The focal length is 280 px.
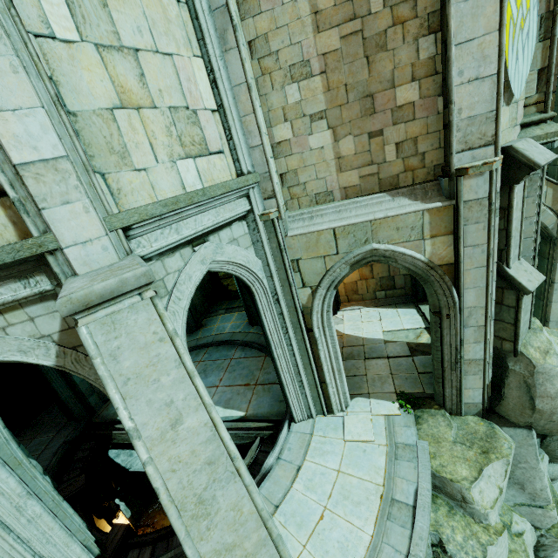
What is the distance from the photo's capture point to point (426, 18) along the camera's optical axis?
485cm

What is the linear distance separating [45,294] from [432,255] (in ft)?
22.4

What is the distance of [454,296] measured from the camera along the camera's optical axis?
20.2 ft

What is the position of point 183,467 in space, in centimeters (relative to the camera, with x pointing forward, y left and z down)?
(281, 96, 190)

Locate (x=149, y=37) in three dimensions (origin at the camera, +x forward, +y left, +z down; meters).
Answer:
(4.30, 1.99, -3.71)

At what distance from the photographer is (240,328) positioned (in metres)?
14.5

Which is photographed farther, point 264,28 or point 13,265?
point 264,28

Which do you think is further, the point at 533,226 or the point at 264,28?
the point at 533,226

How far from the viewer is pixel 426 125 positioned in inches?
216

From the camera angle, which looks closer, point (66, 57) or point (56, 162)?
point (56, 162)

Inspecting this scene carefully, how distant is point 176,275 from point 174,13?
4.34 metres

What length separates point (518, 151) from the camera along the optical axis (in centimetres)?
514

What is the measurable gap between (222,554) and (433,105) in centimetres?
746

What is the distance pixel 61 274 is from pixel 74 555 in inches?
243

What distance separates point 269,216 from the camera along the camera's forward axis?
614 centimetres

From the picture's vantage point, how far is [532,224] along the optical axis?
637 cm

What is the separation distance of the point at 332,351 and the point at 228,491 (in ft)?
17.4

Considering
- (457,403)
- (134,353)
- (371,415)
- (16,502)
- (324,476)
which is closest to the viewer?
(134,353)

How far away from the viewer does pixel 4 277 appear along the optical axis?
3.48 meters

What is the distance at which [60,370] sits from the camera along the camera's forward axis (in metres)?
10.5

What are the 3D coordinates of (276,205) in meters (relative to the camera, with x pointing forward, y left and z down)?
(6.18, 0.05, -1.63)

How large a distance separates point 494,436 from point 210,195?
8543 millimetres

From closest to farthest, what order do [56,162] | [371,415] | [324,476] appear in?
[56,162], [324,476], [371,415]
